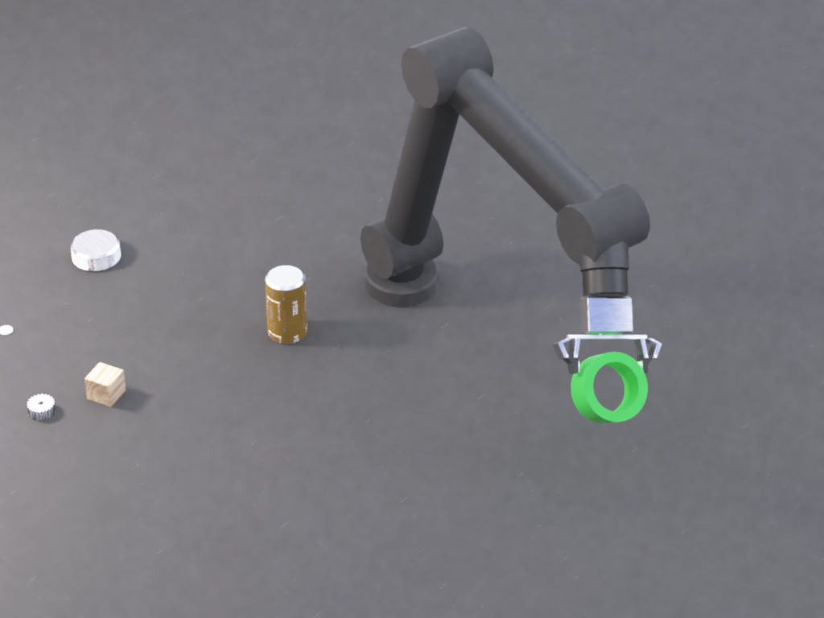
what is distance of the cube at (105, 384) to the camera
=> 3.24 m
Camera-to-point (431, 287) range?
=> 3.47 m
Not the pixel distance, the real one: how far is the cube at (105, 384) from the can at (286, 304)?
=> 0.33 m
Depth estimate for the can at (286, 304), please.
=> 3.33 m
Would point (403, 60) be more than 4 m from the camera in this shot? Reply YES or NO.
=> NO
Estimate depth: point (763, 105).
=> 3.97 m
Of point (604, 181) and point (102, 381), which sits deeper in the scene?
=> point (604, 181)
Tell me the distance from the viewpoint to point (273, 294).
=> 3.32 m
